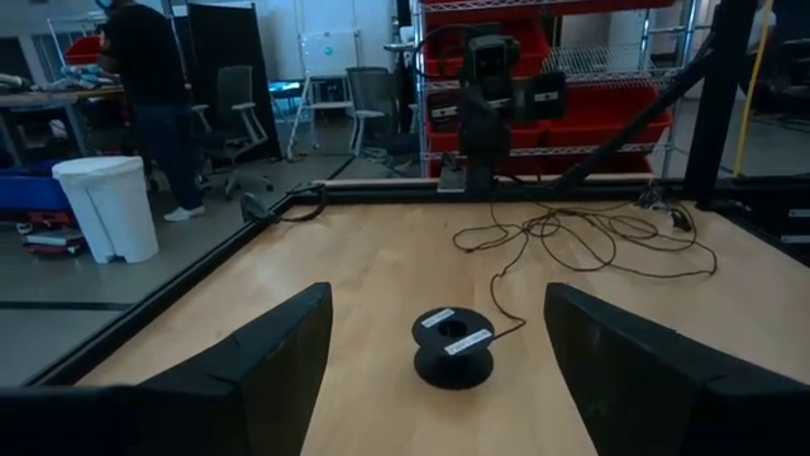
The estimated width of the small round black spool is 0.054 metres.
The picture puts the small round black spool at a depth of 0.339 metres.
